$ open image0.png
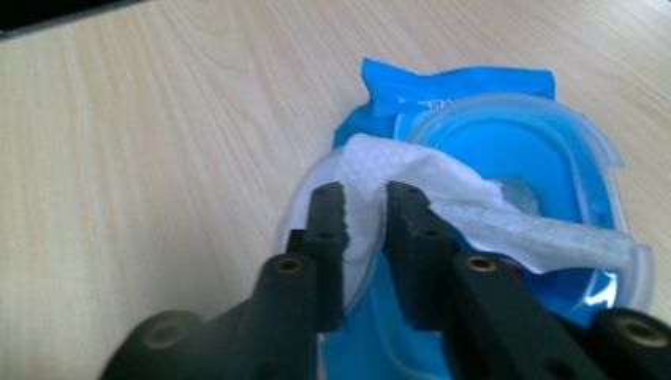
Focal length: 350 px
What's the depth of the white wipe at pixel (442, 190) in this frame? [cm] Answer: About 10.1 cm
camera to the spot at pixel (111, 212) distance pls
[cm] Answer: About 19.8 cm
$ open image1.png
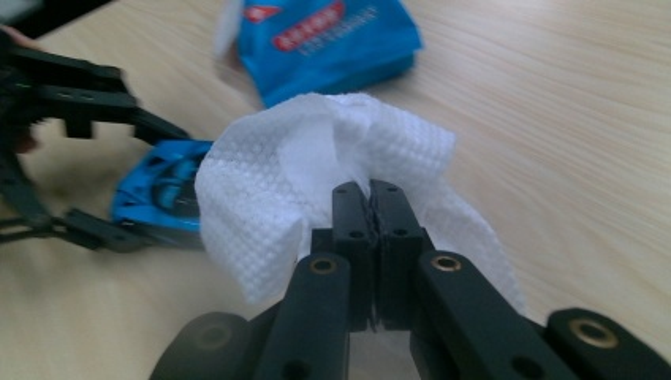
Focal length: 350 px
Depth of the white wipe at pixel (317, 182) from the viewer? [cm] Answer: About 10.1 cm
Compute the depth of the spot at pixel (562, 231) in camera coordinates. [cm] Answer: About 16.8 cm
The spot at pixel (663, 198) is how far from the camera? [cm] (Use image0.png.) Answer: About 20.2 cm
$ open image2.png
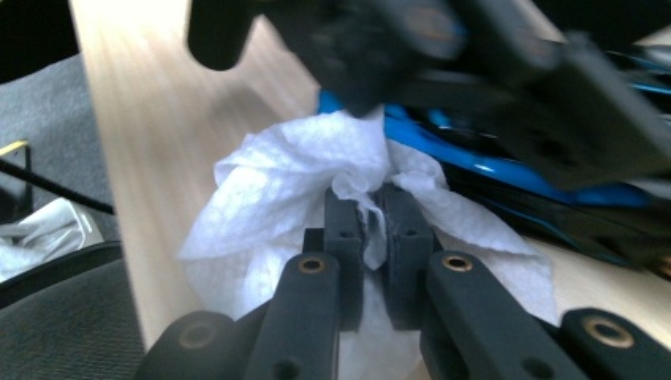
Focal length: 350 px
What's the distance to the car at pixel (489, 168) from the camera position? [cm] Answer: About 9.4 cm
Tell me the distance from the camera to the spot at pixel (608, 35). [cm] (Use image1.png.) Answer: About 24.4 cm
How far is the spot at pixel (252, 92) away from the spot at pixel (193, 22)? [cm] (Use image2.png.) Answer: About 4.2 cm
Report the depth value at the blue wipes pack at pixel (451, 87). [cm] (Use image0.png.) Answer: About 18.8 cm
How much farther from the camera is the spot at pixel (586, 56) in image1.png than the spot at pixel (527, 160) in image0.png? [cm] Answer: 10.6 cm
